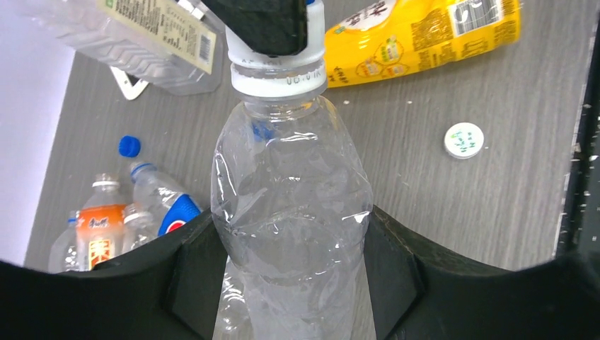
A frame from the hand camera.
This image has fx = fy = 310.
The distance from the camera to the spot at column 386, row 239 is 101mm.
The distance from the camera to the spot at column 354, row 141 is 307mm.
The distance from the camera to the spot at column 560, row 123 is 240mm.
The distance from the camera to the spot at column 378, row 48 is 251mm.
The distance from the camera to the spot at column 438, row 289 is 65mm.
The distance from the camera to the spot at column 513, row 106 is 254mm.
